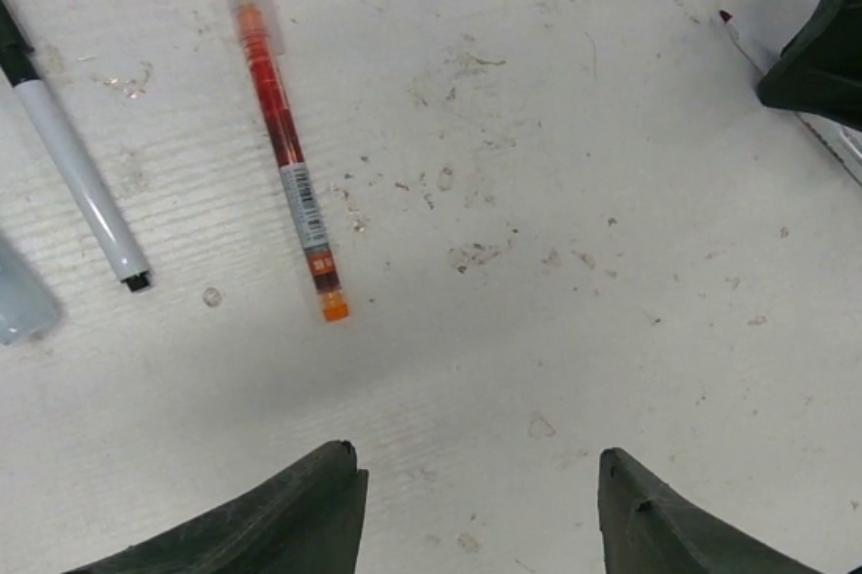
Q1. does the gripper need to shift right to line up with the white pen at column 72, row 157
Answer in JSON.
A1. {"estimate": false}

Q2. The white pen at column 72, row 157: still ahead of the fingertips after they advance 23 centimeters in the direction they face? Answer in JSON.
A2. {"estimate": false}

